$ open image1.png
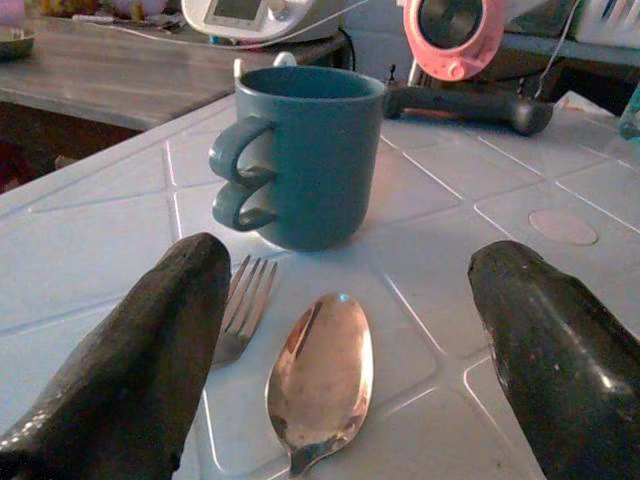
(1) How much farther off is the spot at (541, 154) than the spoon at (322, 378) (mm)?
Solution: The depth gap between the spoon at (322, 378) and the farther spot at (541, 154) is 248 millimetres.
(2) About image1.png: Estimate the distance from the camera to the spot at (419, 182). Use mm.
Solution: By my estimate, the spot at (419, 182) is 328 millimetres from the camera.
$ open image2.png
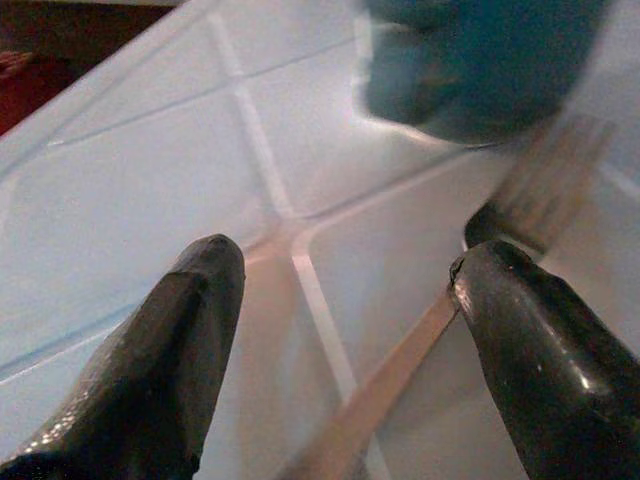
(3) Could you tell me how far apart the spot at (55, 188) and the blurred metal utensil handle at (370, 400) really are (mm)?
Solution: A string stretched from the spot at (55, 188) to the blurred metal utensil handle at (370, 400) would measure 143 millimetres.
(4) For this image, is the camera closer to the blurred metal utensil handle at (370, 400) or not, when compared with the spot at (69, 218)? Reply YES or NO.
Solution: YES.
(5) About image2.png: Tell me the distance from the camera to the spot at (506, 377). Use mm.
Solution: Along the camera's viewing axis, the spot at (506, 377) is 77 millimetres out.
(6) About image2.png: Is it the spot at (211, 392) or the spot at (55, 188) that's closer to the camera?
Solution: Of the spot at (211, 392) and the spot at (55, 188), nearest the camera position is the spot at (211, 392).
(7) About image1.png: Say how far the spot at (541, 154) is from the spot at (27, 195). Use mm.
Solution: The spot at (541, 154) and the spot at (27, 195) are 444 millimetres apart.
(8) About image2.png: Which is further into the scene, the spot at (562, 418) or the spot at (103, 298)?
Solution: As for the spot at (562, 418) and the spot at (103, 298), the farther away is the spot at (103, 298).
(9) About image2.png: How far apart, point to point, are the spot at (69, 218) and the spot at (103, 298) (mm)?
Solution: From the spot at (69, 218) to the spot at (103, 298) it is 44 millimetres.
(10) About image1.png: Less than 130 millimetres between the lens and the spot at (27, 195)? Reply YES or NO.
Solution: NO.
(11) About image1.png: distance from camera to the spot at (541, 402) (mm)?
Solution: The camera sees the spot at (541, 402) at a depth of 71 millimetres.
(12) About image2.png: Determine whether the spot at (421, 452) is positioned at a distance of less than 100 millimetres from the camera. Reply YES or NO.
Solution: YES.
